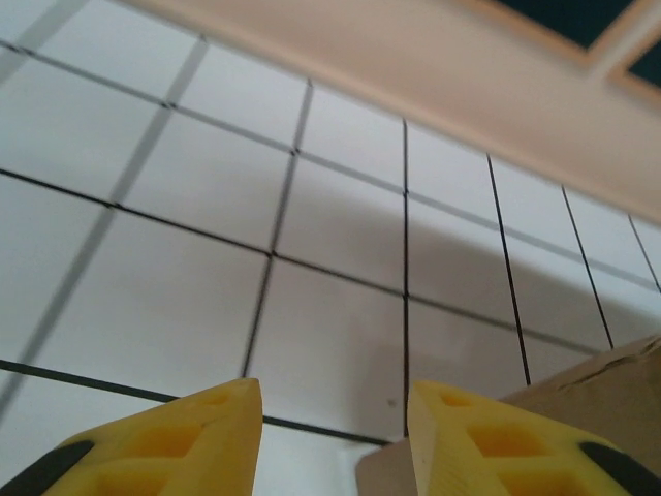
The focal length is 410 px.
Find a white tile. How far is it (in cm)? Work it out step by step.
Pixel: (326, 361)
Edges: (259, 335), (402, 365)
Span in the image = sqrt((402 - 259)^2 + (365 - 335)^2) = 146 px
Real span: about 9.3 cm
Distance = focal length * real span / span in the image = 410 * 9.3 / 146 = 26.1 cm
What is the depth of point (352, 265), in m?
0.287
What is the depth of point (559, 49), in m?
0.373
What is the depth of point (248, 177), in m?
0.293
